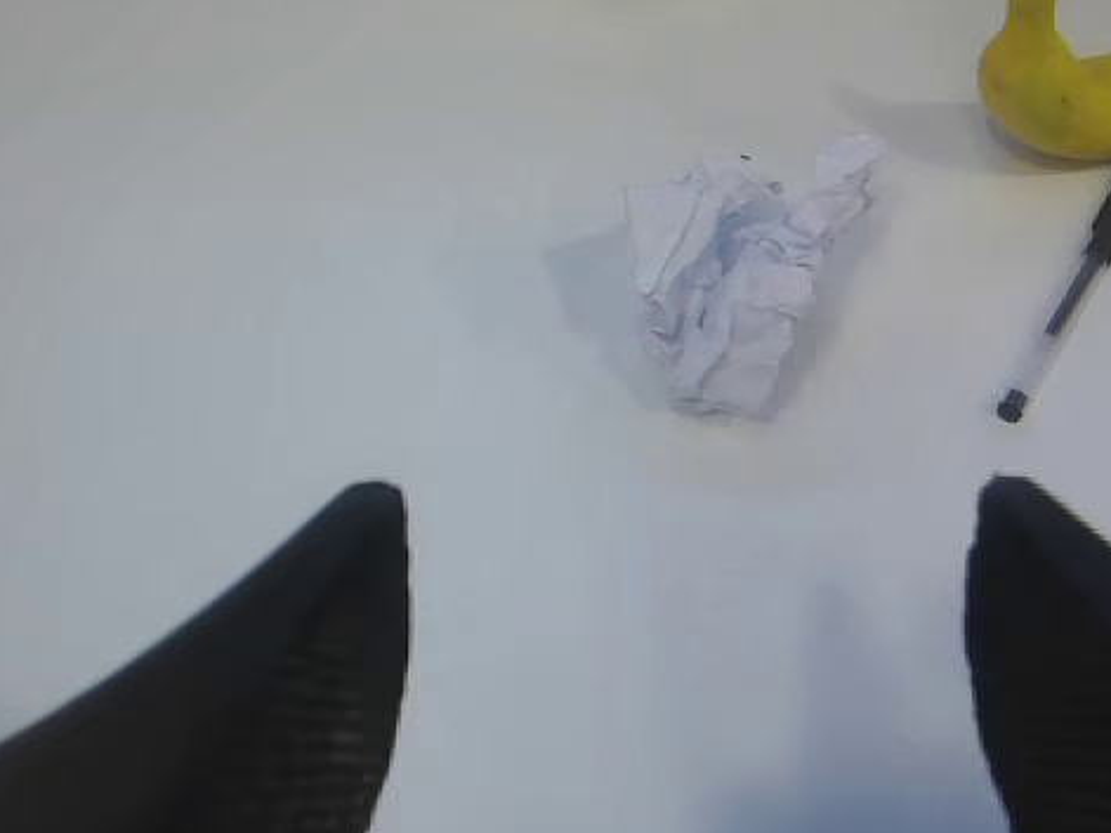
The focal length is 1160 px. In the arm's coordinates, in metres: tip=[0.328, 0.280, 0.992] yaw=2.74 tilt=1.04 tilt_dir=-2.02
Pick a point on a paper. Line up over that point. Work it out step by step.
Paper: pixel (730, 253)
Spot straight below the gripper: below the image
Offset right in the image ≈ 0.034 m
Offset up in the image ≈ 0.193 m
Image right, in the arm's axes = (cos(yaw), sin(yaw)) = (cos(2.74), sin(2.74)) = (-0.920, 0.391)
Image up, in the arm's axes = (-sin(yaw), cos(yaw)) = (-0.391, -0.920)
Move = offset right * image right + offset up * image up = 0.034 * (-0.920, 0.391) + 0.193 * (-0.391, -0.920) = (-0.107, -0.164) m
Goal = tip + move = (0.328, 0.280) + (-0.107, -0.164) = (0.221, 0.116) m
Length of the move = sqrt((-0.107)^2 + (-0.164)^2) = 0.196 m
Lined up already (within 0.02 m)? 0.196 >= 0.02, so no
